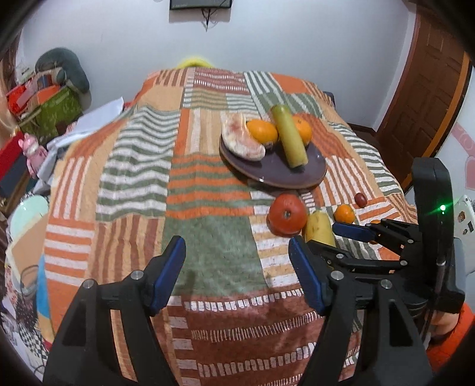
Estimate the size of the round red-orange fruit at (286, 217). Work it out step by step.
True span ≈ 5.1 cm
Edge pixels: (285, 235), (289, 193)
Apparent span = sqrt((289 - 285)^2 + (235 - 193)^2) = 42 px
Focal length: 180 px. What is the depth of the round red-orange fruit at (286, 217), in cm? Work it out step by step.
Distance = focal length * true span / apparent span = 180 * 5.1 / 42 = 21.9 cm
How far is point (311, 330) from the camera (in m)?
0.134
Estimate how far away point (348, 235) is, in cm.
18.5
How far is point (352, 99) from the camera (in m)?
1.446
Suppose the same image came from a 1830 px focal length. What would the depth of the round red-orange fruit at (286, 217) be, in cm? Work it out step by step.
Distance = focal length * true span / apparent span = 1830 * 5.1 / 42 = 222.2 cm
